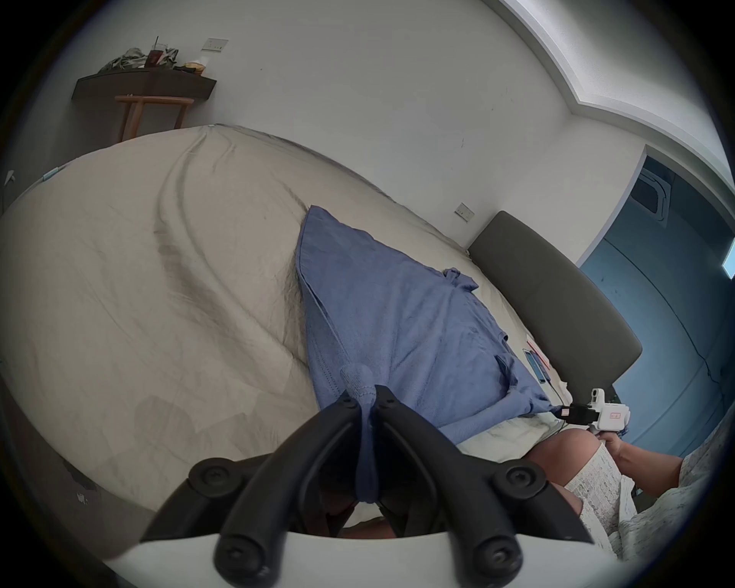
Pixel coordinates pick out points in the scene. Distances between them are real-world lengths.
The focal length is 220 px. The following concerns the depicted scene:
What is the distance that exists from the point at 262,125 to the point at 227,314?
54.40 inches

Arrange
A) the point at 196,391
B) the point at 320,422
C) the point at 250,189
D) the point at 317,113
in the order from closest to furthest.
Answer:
the point at 320,422, the point at 196,391, the point at 250,189, the point at 317,113

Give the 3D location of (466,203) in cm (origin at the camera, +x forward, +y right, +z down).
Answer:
(148.0, 76.0, -70.8)

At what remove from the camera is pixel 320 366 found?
0.182 metres

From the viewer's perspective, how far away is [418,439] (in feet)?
0.211

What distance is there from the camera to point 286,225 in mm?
359

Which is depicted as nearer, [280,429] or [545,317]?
[280,429]

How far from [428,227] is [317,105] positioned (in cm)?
103.2

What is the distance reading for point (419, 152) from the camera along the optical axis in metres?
1.202

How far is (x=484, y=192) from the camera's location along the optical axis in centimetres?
142.9

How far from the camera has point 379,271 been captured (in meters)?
0.389

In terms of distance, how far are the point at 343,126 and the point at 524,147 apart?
4.615 ft

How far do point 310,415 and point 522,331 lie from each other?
3.802 feet

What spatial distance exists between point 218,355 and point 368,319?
0.170m

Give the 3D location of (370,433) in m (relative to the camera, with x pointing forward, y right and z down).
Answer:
(0.085, 0.001, 0.062)

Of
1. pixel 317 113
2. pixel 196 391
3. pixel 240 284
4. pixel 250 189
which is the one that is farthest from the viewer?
pixel 317 113

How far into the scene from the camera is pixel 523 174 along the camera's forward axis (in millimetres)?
1328

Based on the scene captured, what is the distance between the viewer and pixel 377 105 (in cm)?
97.7

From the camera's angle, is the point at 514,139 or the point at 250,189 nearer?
the point at 250,189

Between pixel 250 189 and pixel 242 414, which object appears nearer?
pixel 242 414

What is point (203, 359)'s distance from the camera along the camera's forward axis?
5.44 inches

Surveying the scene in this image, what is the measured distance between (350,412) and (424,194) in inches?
62.40

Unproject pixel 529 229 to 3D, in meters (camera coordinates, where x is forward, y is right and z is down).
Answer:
(1.217, 1.143, -0.463)
